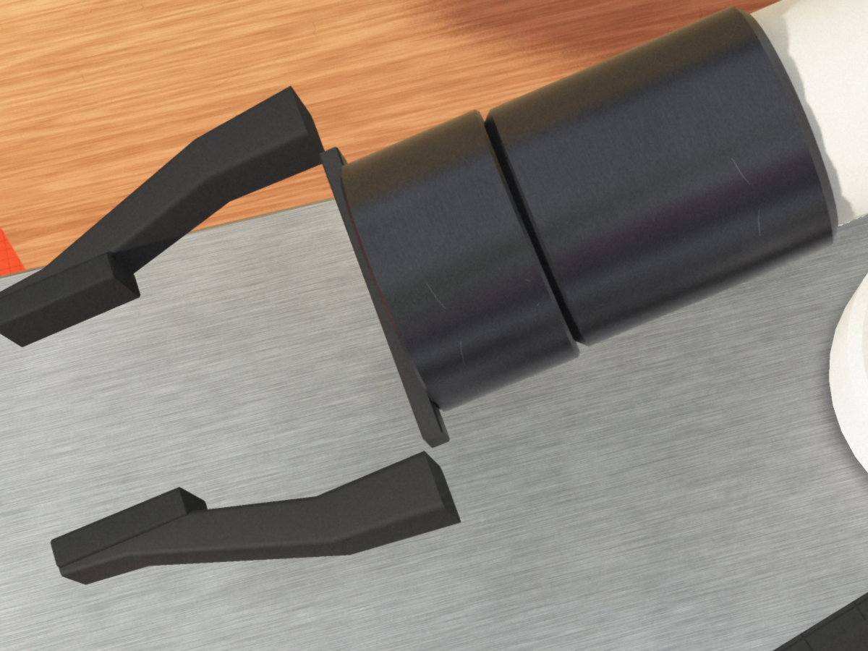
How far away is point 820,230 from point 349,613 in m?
0.213

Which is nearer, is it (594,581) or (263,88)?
(594,581)

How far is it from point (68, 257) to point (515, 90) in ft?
1.888

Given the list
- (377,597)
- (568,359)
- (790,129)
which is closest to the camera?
(790,129)

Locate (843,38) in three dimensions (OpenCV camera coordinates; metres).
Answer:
(0.107, -0.075, 0.443)

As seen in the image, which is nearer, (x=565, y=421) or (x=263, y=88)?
(x=565, y=421)

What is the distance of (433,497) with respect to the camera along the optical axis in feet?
1.482

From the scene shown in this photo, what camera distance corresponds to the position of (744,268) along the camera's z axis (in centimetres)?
45.9

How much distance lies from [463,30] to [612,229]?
0.529 metres

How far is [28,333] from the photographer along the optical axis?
0.508 m

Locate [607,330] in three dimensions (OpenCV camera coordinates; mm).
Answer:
(48, 1, 465)

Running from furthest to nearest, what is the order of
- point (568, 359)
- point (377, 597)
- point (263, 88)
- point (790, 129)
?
1. point (263, 88)
2. point (377, 597)
3. point (568, 359)
4. point (790, 129)

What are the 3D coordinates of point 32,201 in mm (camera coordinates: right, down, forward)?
(-239, -74, 1009)

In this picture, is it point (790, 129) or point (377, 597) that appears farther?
point (377, 597)

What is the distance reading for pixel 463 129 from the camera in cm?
46.1

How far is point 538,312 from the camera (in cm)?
45.0

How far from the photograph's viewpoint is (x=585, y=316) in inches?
17.95

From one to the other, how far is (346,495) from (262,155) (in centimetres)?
10.6

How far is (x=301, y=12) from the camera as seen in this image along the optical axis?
89.1 cm

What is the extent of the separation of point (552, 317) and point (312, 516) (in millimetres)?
84

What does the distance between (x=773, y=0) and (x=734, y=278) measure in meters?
0.595

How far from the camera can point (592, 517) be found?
58.0 centimetres

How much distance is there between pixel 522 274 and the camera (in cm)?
44.4
